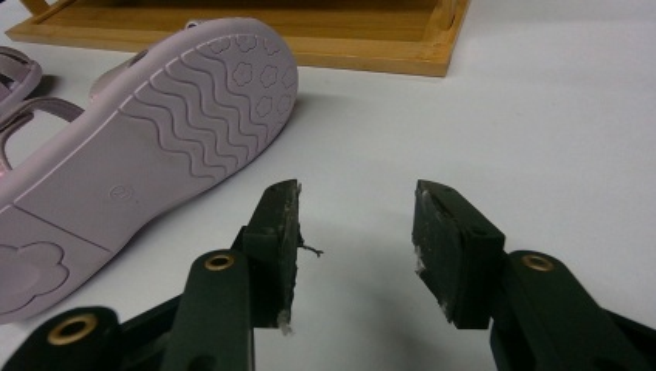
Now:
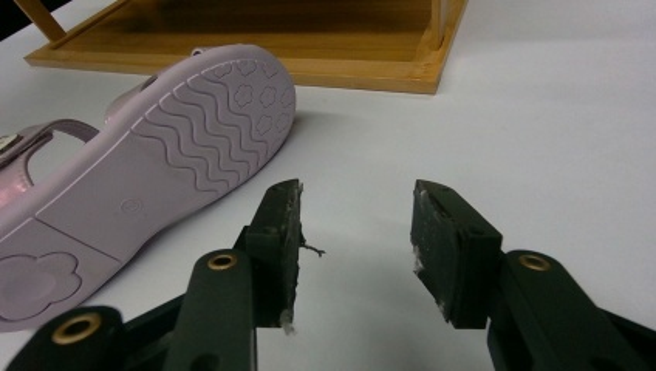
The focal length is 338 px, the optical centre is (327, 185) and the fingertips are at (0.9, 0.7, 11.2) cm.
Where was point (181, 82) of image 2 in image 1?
[175, 57]
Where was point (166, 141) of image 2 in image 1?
[158, 122]
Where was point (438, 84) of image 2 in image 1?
[448, 66]
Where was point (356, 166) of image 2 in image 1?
[360, 153]
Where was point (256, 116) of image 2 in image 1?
[255, 97]
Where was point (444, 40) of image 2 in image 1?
[455, 20]
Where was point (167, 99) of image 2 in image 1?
[159, 76]
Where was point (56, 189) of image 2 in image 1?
[37, 173]
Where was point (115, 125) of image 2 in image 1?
[101, 104]
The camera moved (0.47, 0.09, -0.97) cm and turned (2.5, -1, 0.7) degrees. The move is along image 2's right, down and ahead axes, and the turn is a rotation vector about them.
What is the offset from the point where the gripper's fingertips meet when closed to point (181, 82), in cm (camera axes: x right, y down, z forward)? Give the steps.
In image 1: (175, 57)
Lens distortion: small
With the camera's turn undone = (175, 57) rotated by (-2.5, 1, -0.7) degrees = (183, 76)
Disparity in y = 76 - 82 = -6 px, too small to triangulate
Estimated depth ~ 14.0 cm
Right of the camera = (x - centre x) * depth / focal length = (181 - 327) * 14.0 / 338 = -6.0 cm
Down from the camera = (y - centre y) * depth / focal length = (82 - 185) * 14.0 / 338 = -4.3 cm
From the fingertips = (right, down, depth) - fingertips = (-6.0, -4.3, 14.0) - (0.9, 0.7, 11.2) = (-6.9, -5.0, 2.8) cm
Is that point where the fingertips would close? no
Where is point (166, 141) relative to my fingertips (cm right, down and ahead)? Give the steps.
In image 1: (158, 122)
Lens distortion: small
With the camera's turn undone = (158, 122) rotated by (-2.5, 1, -0.7) degrees = (166, 140)
Disparity in y = 140 - 141 = -1 px, too small to triangulate
Estimated depth ~ 14.6 cm
Right of the camera = (x - centre x) * depth / focal length = (166 - 327) * 14.6 / 338 = -7.0 cm
Down from the camera = (y - centre y) * depth / focal length = (141 - 185) * 14.6 / 338 = -1.9 cm
From the fingertips = (right, down, depth) - fingertips = (-7.0, -1.9, 14.6) - (0.9, 0.7, 11.2) = (-7.9, -2.6, 3.4) cm
Is that point where the fingertips would close? no
